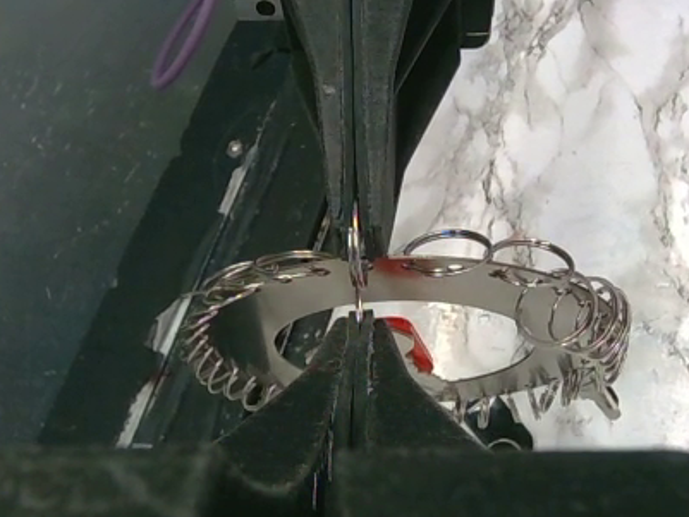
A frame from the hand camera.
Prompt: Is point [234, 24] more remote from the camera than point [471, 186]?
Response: Yes

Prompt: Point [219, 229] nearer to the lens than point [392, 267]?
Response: No

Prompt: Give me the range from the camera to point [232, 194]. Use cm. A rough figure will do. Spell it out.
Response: Forty-five centimetres

